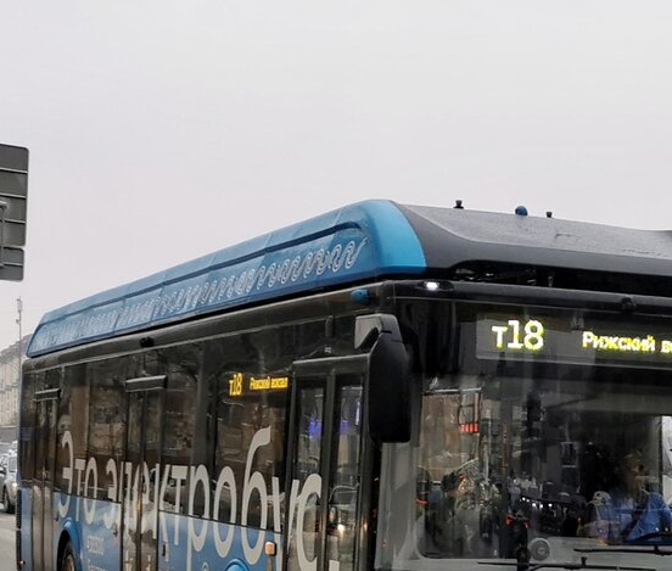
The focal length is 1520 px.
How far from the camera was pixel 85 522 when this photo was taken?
13203mm

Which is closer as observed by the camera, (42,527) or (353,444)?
(353,444)

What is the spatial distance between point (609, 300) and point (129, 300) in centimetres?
568

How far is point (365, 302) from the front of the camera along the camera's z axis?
7676mm

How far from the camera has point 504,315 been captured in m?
7.53

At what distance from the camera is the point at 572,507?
7.49 metres

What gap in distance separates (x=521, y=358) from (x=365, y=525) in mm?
1123

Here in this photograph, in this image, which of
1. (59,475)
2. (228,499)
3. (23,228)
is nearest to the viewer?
(228,499)

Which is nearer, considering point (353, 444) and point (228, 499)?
point (353, 444)

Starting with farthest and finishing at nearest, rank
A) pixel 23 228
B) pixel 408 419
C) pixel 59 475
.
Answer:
pixel 23 228
pixel 59 475
pixel 408 419

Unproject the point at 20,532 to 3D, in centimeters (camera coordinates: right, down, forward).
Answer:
(-343, 268, 1627)

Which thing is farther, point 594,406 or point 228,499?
point 228,499

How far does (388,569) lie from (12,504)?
98.3ft

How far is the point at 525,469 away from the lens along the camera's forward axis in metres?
7.41

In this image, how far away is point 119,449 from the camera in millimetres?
12058

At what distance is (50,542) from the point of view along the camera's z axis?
14.6m

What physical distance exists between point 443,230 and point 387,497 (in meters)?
1.40

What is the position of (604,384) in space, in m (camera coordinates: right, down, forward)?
(1.34, 0.50, 7.66)

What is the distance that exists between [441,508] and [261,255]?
2.79 meters

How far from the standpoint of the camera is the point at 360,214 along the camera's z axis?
7973mm

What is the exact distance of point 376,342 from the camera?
23.2 feet

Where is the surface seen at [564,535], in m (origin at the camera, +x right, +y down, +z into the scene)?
(1.12, 1.23, 7.47)

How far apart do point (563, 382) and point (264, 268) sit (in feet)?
8.16
